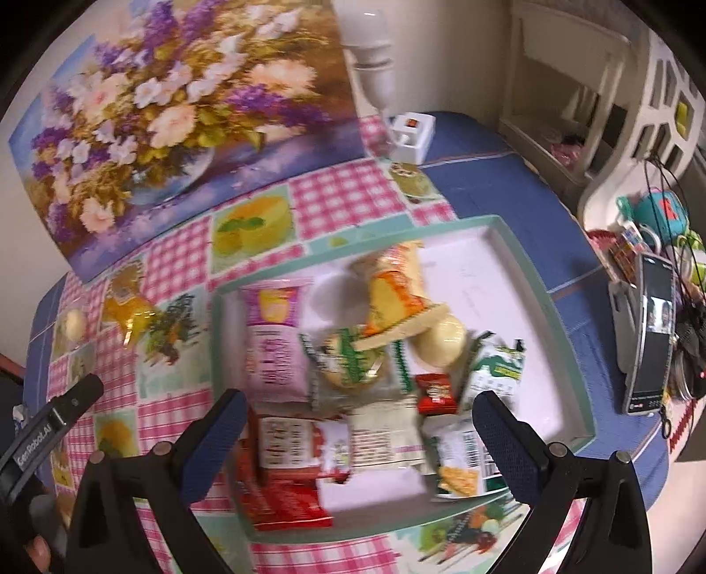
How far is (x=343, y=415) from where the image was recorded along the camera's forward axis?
183 millimetres

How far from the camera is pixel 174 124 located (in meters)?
0.23

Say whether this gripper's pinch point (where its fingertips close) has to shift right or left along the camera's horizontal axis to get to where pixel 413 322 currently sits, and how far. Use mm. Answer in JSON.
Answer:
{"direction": "right", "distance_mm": 36}

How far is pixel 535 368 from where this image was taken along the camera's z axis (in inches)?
7.76

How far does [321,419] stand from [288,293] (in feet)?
0.34

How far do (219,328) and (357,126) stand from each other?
1.000 feet

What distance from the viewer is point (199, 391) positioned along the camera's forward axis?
22.7 centimetres

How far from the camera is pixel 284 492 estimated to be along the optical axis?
0.482ft

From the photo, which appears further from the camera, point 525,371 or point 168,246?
point 168,246

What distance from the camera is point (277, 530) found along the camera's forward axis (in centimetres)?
15.0

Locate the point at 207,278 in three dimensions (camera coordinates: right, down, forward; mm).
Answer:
(-176, -38, 283)

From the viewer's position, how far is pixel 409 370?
212 mm

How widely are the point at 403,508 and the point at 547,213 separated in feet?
1.19

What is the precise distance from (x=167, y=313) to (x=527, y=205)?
1.535 feet

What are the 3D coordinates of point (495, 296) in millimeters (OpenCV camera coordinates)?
(129, -13, 230)

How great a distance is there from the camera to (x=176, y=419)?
0.22m

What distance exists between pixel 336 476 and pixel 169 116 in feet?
1.43

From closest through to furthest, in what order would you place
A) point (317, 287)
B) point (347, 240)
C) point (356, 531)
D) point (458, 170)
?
point (356, 531), point (317, 287), point (347, 240), point (458, 170)

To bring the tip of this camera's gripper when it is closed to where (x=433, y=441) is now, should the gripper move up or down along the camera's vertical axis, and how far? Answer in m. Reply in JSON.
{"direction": "down", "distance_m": 0.049}

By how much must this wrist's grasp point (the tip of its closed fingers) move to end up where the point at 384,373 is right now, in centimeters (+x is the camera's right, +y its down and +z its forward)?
(1.9, 1.0, 6.7)

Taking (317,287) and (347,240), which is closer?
(317,287)

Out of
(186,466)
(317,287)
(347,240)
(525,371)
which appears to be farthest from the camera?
(347,240)

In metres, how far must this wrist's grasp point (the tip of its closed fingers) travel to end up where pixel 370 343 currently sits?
0.06

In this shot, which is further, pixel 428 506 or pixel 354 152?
pixel 354 152

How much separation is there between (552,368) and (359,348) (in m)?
0.17

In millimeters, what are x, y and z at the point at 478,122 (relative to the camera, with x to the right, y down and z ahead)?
(224, -347, 375)

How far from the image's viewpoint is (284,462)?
0.14 metres
